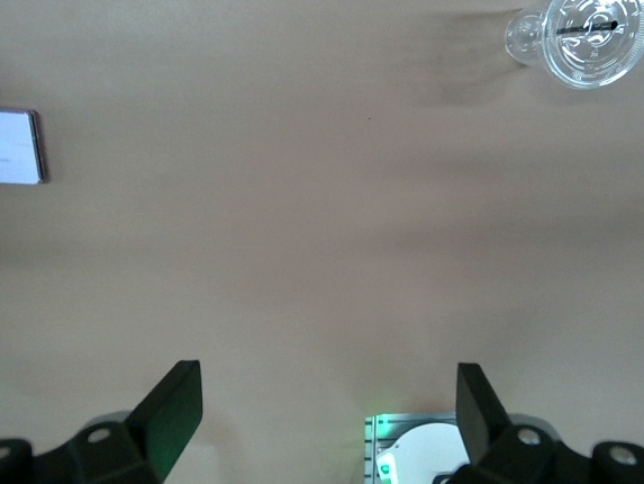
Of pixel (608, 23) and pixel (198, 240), pixel (198, 240) is lower.
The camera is 0.535 m above the work surface.
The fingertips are 0.402 m off the work surface.
